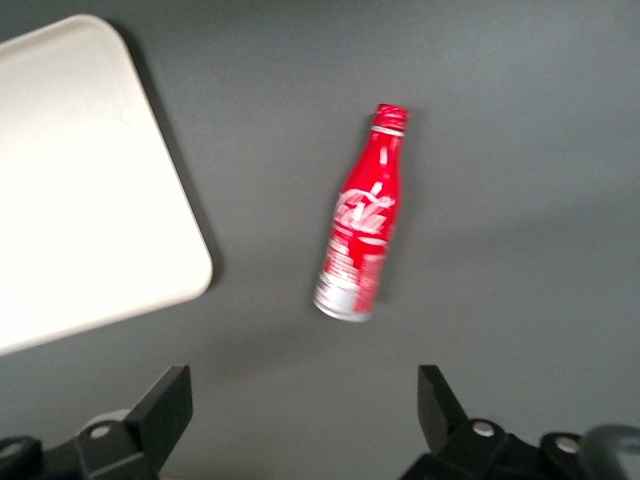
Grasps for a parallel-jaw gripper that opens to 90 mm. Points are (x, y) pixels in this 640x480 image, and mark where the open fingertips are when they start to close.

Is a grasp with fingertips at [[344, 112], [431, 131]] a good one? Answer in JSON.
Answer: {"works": false, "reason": "off_balance"}

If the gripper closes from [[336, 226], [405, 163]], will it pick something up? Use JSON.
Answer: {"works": false, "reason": "finger_hits_object"}

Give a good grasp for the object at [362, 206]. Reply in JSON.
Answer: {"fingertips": [[325, 204], [403, 222]]}

